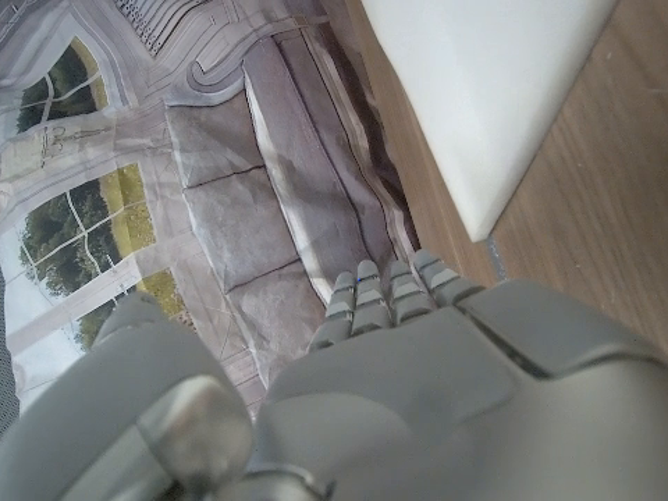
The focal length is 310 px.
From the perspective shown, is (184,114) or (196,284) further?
(184,114)

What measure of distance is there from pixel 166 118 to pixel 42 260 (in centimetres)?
31.2

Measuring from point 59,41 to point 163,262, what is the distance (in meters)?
0.518

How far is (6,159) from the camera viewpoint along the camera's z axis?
1.917 ft

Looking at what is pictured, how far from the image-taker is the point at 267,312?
1.749 feet

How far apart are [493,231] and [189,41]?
2.044 ft

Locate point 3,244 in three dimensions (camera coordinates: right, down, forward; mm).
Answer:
(-593, -10, 561)

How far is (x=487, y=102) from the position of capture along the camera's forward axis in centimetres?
19.3

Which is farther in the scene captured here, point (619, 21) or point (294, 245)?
point (294, 245)

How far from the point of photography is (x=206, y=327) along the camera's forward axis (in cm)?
51.1

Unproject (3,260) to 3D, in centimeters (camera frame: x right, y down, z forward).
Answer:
(-60.0, 1.8, 56.7)

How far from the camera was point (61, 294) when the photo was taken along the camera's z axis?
1.767 feet

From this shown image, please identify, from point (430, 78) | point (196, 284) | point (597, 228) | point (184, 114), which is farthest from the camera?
point (184, 114)

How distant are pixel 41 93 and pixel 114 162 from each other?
31.8 centimetres

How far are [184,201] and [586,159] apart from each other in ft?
1.723

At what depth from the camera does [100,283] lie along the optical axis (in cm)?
52.1

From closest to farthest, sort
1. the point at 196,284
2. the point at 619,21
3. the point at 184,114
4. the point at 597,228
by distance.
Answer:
the point at 619,21
the point at 597,228
the point at 196,284
the point at 184,114

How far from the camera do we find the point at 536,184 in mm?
185

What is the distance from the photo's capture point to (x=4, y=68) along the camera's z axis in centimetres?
66.7

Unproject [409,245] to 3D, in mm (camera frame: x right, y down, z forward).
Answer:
(135, -8, 556)

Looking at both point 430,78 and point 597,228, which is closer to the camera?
point 597,228

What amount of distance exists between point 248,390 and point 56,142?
0.536 metres

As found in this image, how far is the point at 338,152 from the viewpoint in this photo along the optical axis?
54.1 cm
